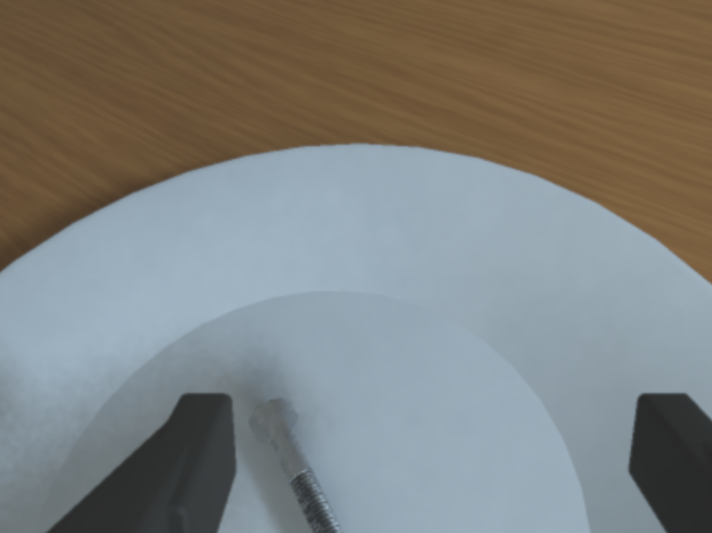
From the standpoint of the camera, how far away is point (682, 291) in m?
0.15

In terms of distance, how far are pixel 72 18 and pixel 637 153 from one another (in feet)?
0.98

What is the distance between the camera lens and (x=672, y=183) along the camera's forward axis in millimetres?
202

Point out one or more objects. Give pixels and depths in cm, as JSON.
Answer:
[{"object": "plate", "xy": [394, 366], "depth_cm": 16.5}, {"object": "bolt", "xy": [301, 479], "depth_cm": 14.0}]

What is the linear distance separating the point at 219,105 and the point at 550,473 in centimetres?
19.6

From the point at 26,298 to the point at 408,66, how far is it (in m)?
0.18

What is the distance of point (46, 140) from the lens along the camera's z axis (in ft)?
0.85

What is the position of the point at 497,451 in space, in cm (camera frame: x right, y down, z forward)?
(3.3, 4.3, 14.8)

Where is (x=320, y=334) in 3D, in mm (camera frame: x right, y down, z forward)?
(-10, 19, 175)

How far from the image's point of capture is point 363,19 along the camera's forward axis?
29.7 centimetres

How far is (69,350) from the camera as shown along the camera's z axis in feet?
0.57

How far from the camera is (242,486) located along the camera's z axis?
0.491 ft

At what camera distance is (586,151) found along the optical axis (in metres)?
0.22

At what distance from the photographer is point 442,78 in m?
0.26

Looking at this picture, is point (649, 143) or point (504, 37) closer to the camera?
point (649, 143)

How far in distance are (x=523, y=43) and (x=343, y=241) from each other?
0.14m
